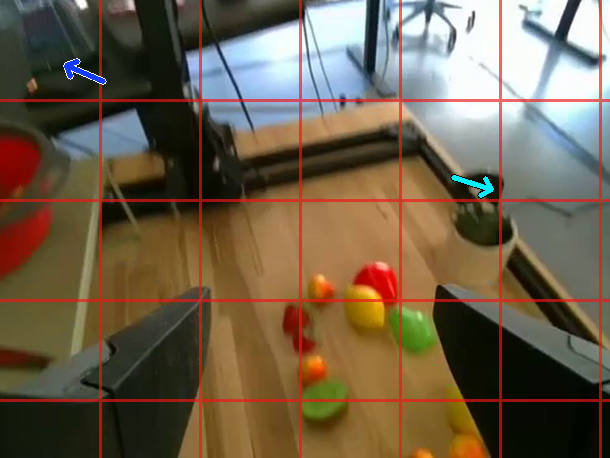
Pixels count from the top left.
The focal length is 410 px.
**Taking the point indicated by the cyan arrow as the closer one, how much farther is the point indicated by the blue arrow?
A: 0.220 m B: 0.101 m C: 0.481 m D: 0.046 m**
A

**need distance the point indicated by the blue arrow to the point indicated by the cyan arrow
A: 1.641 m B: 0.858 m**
B

